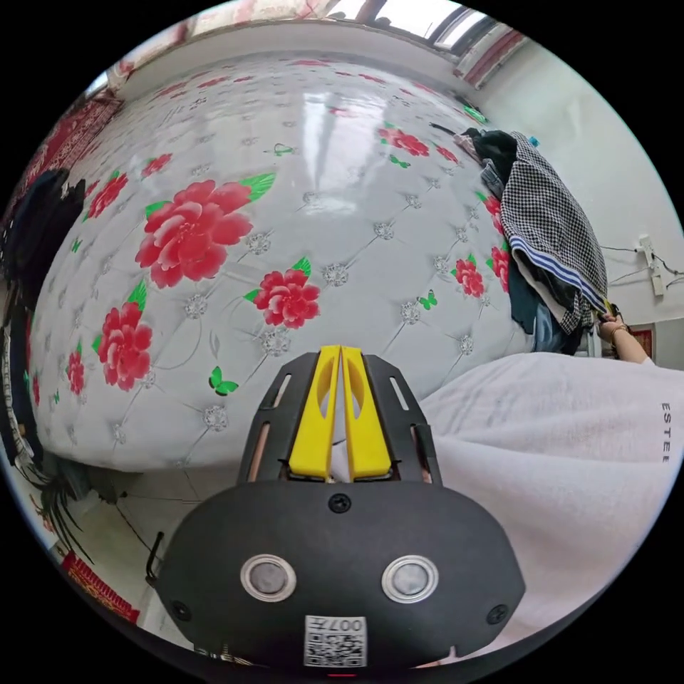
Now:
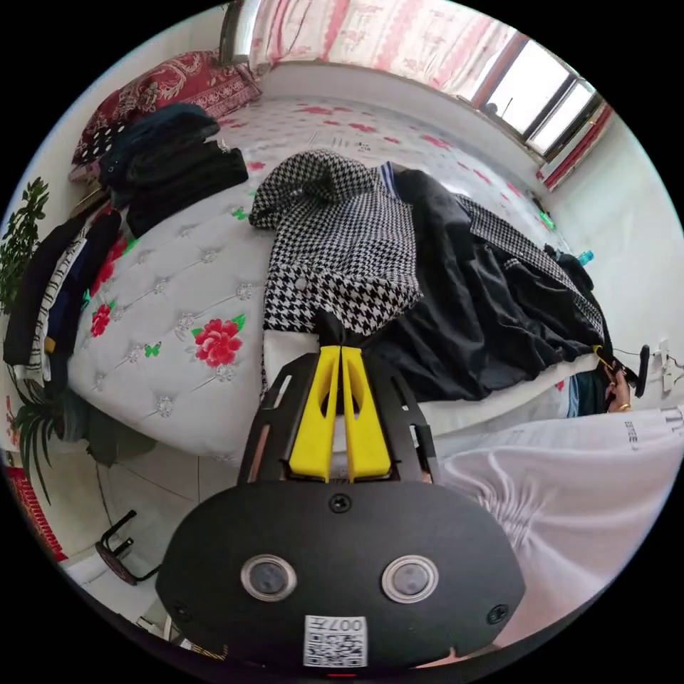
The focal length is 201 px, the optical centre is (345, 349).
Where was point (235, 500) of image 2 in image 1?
on the gripper
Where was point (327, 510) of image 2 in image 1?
on the gripper
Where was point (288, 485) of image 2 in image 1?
on the gripper
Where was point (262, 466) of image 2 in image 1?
on the gripper
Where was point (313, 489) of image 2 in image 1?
on the gripper
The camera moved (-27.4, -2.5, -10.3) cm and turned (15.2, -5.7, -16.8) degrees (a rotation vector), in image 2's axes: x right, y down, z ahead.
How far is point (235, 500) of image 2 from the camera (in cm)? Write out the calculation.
In image 1: it moves with the camera, so can't triangulate
Depth ≈ 4.4 cm
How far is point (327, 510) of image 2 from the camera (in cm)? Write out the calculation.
In image 1: it moves with the camera, so can't triangulate
Depth ≈ 4.4 cm
